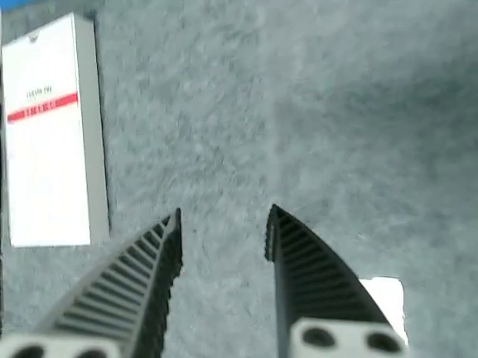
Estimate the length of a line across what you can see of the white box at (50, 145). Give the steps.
True size ≈ 17.8 cm
Edge pixels: (41, 26), (58, 245)
Apparent size = sqrt((58 - 41)^2 + (245 - 26)^2) = 220 px
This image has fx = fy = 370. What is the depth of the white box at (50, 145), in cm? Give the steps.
Distance = focal length * true size / apparent size = 370 * 17.8 / 220 = 29.9 cm
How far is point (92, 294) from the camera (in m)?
0.088
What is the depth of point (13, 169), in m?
0.320
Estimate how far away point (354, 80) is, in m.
0.209
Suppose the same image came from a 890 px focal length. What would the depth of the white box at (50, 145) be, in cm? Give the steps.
Distance = focal length * true size / apparent size = 890 * 17.8 / 220 = 72.0 cm
